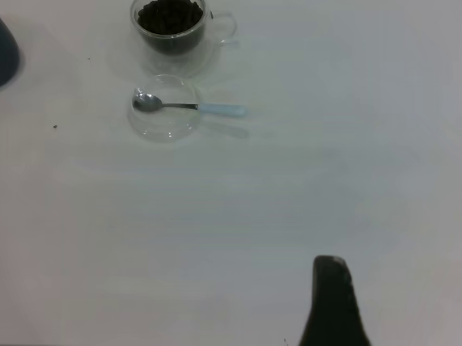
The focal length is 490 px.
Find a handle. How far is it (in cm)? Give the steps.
Pixel: (231, 111)
Edges: (197, 108), (246, 111)
Span in pixels = √((246 − 197)² + (111 − 108)²) = 49 px
Actual span ≈ 5.7 cm
Distance from the camera = focal length × actual span ÷ span in pixels = 490 × 5.7 ÷ 49 = 57.0 cm
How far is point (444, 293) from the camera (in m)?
0.460
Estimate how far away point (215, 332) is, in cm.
44.4
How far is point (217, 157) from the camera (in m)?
0.539
